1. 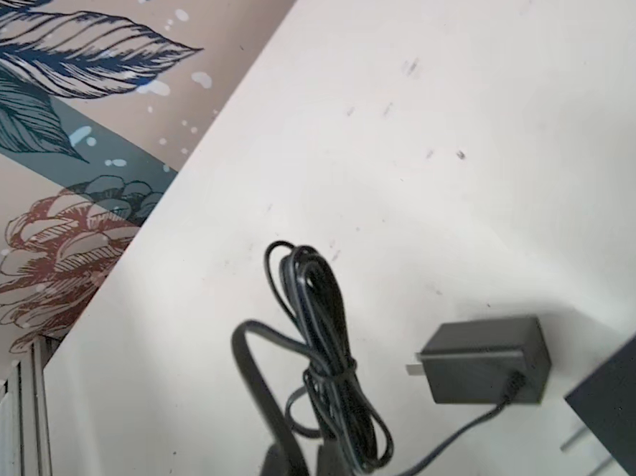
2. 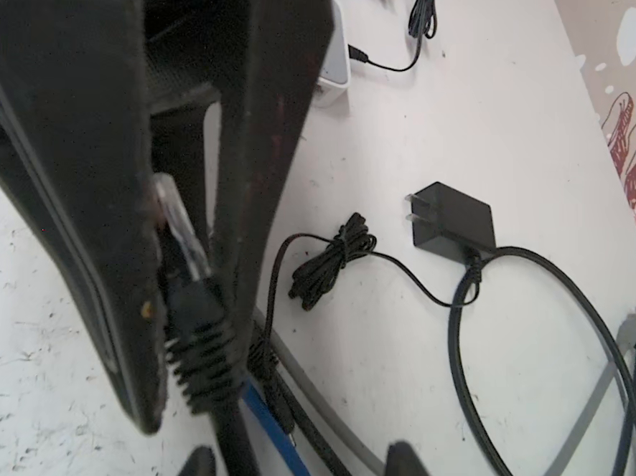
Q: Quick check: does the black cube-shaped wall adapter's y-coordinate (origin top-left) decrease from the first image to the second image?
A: yes
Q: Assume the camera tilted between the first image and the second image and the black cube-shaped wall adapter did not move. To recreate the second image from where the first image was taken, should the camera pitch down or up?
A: down
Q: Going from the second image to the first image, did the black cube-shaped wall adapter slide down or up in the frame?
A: down
